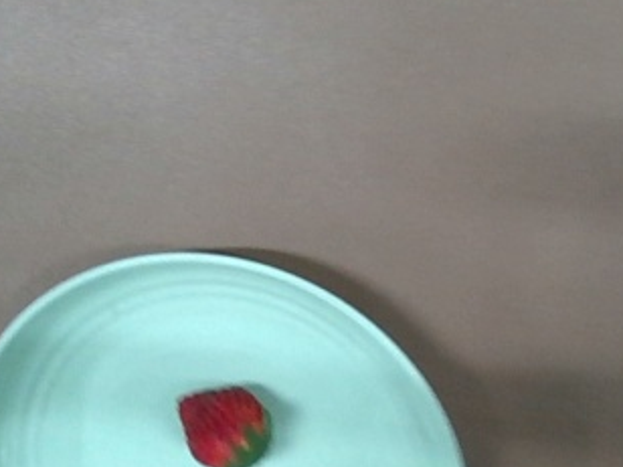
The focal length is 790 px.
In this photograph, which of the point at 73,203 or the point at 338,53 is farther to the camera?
the point at 73,203

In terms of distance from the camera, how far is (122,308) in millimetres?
301

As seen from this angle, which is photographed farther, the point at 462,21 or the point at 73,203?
the point at 73,203

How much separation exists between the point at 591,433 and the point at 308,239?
130 mm

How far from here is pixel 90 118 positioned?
0.301 metres

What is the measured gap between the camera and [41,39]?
0.299m

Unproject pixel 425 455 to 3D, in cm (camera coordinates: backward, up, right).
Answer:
(-28.7, -8.4, 4.3)

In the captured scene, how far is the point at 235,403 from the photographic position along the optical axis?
28.8 cm

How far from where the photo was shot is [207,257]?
10.82 inches

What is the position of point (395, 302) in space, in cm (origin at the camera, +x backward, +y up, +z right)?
(-29.3, -2.6, 3.2)

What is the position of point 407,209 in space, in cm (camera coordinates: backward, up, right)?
(-28.7, 0.8, 3.5)

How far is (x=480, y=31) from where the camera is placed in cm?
27.3

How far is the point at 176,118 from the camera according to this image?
0.296 meters

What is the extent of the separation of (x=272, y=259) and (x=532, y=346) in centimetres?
10.3

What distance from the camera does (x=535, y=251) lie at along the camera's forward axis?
282mm

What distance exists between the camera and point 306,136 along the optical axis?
289mm

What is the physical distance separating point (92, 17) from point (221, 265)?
103 millimetres

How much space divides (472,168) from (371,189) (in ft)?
0.121

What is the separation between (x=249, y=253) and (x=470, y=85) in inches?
3.97

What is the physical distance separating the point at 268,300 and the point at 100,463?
0.347ft
